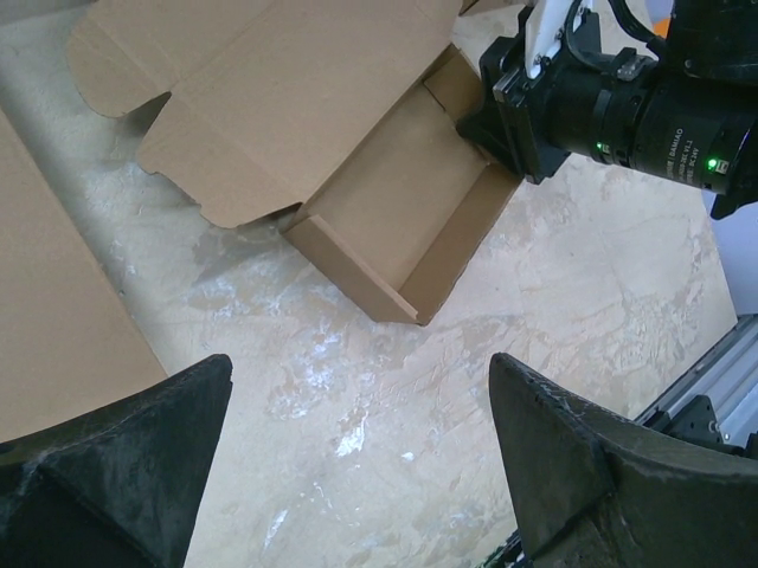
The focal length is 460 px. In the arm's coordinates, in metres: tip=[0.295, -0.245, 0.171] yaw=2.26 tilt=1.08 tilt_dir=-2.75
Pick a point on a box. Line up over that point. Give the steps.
Box: at (312, 103)
Where the gripper would land: (244, 366)
Offset right in the picture ≈ 0.020 m
Offset up in the picture ≈ 0.155 m
Picture right, in the arm's axes = (cos(yaw), sin(yaw)) = (cos(2.26), sin(2.26)) = (-0.636, 0.772)
Picture up, in the arm's axes = (-sin(yaw), cos(yaw)) = (-0.772, -0.636)
Move = offset right * picture right + offset up * picture up = 0.020 * (-0.636, 0.772) + 0.155 * (-0.772, -0.636) = (-0.132, -0.083) m
Goal = tip + move = (0.295, -0.245) + (-0.132, -0.083) = (0.163, -0.328) m
Length of the move = sqrt((-0.132)^2 + (-0.083)^2) = 0.156 m
Lined up to begin with (within 0.02 m)? 0.156 >= 0.02, so no
